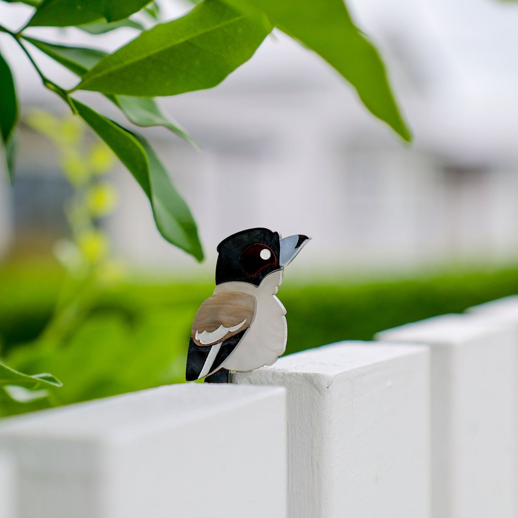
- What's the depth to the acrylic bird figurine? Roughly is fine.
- approximately 15 inches
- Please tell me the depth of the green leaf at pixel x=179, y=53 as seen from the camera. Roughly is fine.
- approximately 14 inches
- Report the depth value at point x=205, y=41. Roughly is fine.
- approximately 14 inches
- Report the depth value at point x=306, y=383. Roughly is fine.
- approximately 15 inches
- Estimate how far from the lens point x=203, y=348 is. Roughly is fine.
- approximately 15 inches
